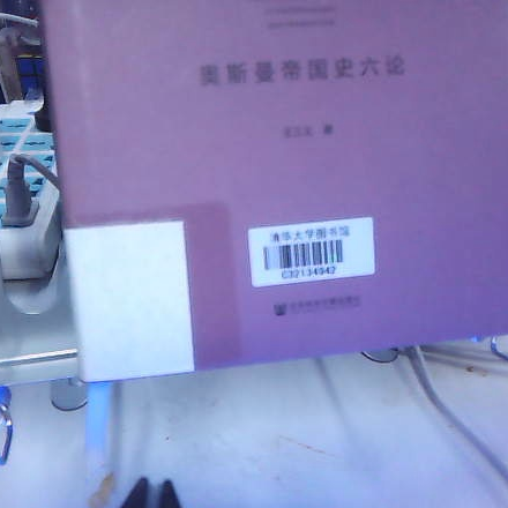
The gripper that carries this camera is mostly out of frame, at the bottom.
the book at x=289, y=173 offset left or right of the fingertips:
right 32 mm
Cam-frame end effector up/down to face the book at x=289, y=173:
up
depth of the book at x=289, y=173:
149 mm
